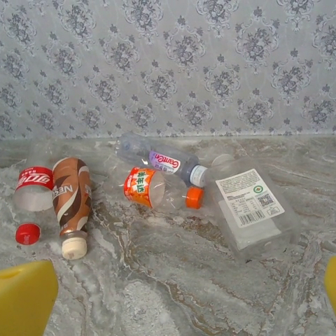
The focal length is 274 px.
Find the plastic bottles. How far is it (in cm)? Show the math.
Position in the image: (148, 189)
Endpoints: (148, 207), (160, 171)
Size in pixels = √((160 − 148)² + (207 − 171)²) = 38 px
Actual size ≈ 5.5 cm
Depth = focal length × actual size / size in pixels = 274 × 5.5 / 38 = 39.7 cm
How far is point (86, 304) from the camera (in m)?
0.337
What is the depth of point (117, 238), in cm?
40.0
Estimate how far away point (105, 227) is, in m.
0.420
